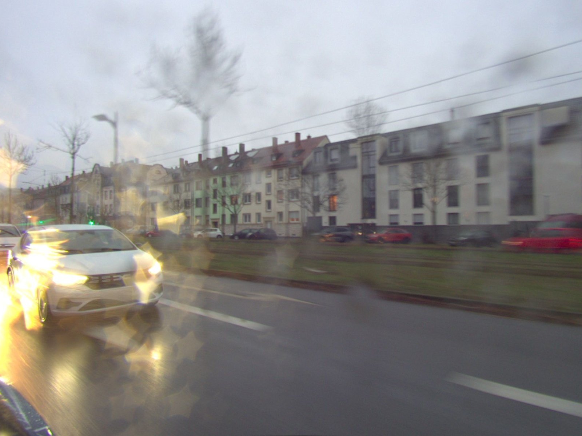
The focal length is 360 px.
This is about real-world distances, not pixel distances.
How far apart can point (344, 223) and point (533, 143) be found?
22.4m

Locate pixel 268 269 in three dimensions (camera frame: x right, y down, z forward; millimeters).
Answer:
(-601, 1403, 10102)

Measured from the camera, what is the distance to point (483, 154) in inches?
1414

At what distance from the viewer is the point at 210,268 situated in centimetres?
1092

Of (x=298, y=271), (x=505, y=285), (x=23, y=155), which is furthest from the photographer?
(x=23, y=155)

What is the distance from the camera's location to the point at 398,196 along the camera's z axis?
4182cm

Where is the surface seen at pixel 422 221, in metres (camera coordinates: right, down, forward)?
(14.62, 0.36, 40.03)

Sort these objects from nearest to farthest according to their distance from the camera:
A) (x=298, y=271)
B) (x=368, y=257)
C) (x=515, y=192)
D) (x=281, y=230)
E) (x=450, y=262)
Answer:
(x=298, y=271) → (x=450, y=262) → (x=368, y=257) → (x=515, y=192) → (x=281, y=230)

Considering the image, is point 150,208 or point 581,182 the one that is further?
point 150,208

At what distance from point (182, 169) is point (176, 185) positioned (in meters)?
7.02

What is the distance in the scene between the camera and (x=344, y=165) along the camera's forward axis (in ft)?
153

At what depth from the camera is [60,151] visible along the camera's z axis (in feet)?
69.0

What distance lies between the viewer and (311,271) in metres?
9.45

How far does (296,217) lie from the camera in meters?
52.0

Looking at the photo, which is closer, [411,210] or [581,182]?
[581,182]

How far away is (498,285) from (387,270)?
2.80m

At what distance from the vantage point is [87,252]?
677 centimetres

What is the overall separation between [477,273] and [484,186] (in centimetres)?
3087

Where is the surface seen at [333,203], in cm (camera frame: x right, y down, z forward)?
(564, -183, 4795)

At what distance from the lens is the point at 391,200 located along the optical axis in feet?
140

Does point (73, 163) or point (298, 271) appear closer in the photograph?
point (298, 271)

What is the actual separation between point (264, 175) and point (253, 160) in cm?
456

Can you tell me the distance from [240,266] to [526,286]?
23.4ft
